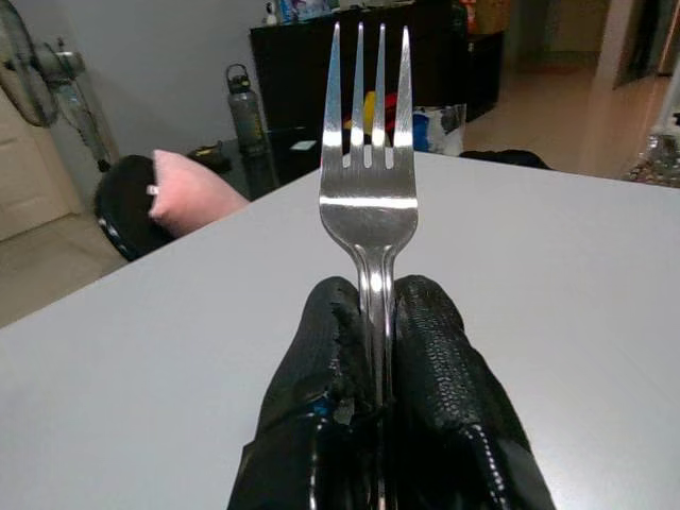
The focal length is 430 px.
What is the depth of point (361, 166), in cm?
12.2
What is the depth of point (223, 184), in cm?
87.8
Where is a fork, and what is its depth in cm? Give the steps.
Pixel: (367, 201)
Edges: (321, 216), (417, 216)
Size in the image = 417 - 321 = 96 px
Actual size: about 2.5 cm
Distance = focal length * actual size / size in the image = 430 * 2.5 / 96 = 11.2 cm
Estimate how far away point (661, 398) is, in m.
0.242
